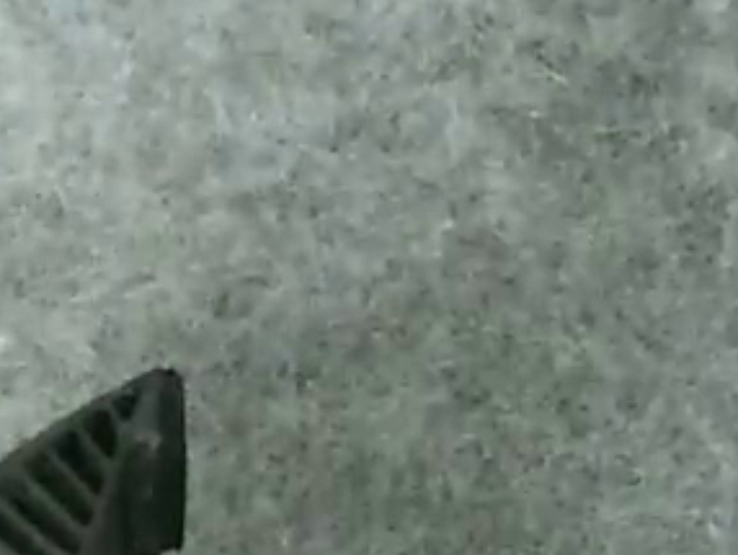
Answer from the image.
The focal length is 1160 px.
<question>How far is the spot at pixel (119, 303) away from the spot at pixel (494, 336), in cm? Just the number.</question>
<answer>4.5</answer>
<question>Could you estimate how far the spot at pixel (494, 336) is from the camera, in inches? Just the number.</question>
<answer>5.6</answer>
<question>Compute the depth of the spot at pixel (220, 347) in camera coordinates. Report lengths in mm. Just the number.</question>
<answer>138</answer>
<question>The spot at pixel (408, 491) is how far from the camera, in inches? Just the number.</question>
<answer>5.5</answer>
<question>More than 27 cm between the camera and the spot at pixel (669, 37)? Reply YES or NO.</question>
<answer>NO.</answer>
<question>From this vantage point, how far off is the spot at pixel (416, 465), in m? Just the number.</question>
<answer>0.141</answer>
